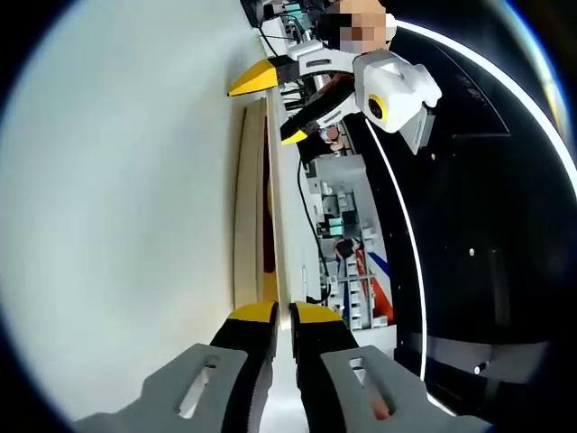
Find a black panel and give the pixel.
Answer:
(478, 225)

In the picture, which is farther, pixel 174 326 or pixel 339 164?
pixel 339 164

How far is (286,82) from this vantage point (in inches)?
5.73

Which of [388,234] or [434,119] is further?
[388,234]

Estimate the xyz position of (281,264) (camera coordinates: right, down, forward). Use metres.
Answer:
(-0.003, 0.031, 0.117)

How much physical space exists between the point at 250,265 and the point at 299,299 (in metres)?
0.274

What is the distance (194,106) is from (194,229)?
3.15 inches

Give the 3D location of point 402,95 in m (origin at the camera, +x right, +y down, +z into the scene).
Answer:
(0.101, -0.105, 0.118)

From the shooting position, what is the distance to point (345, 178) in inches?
203.42

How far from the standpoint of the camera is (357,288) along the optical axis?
167.55 inches

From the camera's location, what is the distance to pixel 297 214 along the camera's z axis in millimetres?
465

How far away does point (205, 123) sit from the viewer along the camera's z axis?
0.371 feet

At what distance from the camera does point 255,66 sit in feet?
0.435

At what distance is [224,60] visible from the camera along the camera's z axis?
0.137 metres

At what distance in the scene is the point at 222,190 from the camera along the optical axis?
0.133 metres

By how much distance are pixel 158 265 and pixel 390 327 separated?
524.4 cm

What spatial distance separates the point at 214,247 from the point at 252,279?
37 mm

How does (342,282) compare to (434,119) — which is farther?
(342,282)
